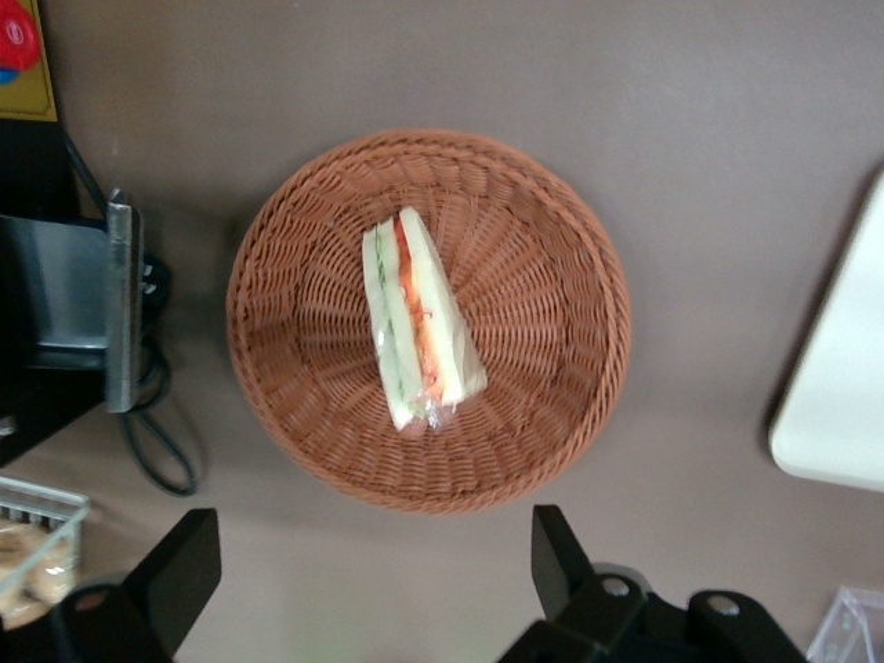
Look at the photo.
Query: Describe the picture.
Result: Seen from above, a wrapped sandwich with white bread lies in a round brown wicker basket on a greyish table, with open black gripper jaws at the bottom edge and parts of other items around the sides.
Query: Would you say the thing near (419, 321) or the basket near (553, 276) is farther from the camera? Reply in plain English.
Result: That's the basket.
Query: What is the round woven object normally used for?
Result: It is a basket, normally used for holding or serving food and other small items.
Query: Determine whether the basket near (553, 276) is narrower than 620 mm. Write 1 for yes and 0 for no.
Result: 1
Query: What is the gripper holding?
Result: Nothing, it's empty.
